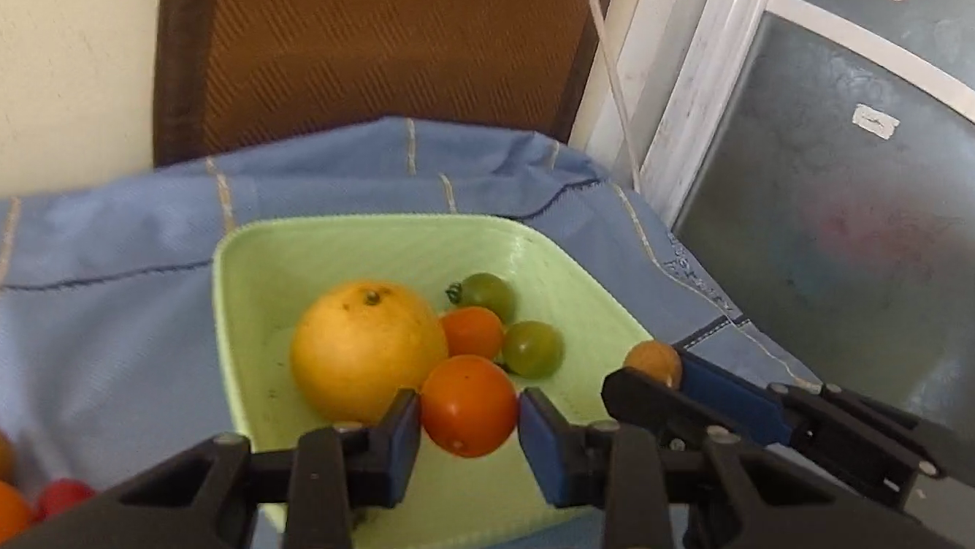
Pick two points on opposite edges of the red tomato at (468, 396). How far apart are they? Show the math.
Real size ≈ 2.8 cm
Edge pixels: (466, 354), (471, 457)
Apparent size = √((471 − 466)² + (457 − 354)²) = 103 px
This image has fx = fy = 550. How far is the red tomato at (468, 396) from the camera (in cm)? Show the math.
Depth = focal length × real size / apparent size = 550 × 2.8 / 103 = 15.0 cm
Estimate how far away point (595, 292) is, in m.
0.263
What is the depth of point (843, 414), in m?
0.148
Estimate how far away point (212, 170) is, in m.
0.329
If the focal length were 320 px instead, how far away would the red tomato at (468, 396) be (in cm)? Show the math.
Depth = focal length × real size / apparent size = 320 × 2.8 / 103 = 8.7 cm
